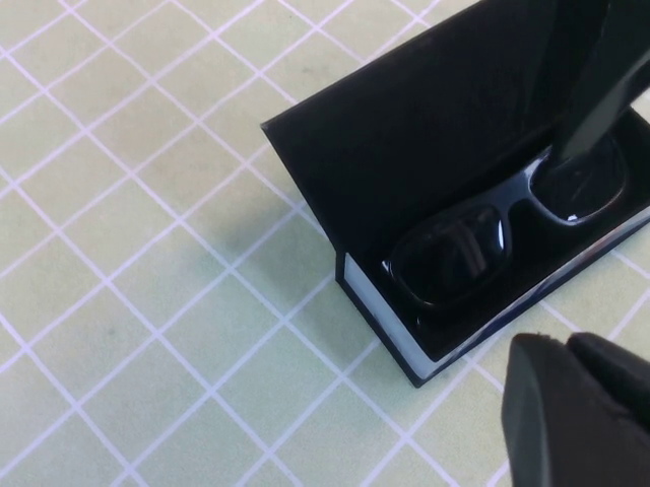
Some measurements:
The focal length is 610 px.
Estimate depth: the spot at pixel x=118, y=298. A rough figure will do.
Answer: ~311 millimeters
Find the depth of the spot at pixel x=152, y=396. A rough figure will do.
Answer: ~291 millimeters
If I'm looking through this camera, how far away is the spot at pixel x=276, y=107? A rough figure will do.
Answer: ~354 millimeters
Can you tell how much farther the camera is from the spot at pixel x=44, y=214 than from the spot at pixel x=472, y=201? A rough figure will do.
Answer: ~50 millimeters
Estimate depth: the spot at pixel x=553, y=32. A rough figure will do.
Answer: ~298 millimeters
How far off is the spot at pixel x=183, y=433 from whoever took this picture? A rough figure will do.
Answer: ~284 millimeters
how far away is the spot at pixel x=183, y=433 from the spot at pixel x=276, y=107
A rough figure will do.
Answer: ~186 millimeters
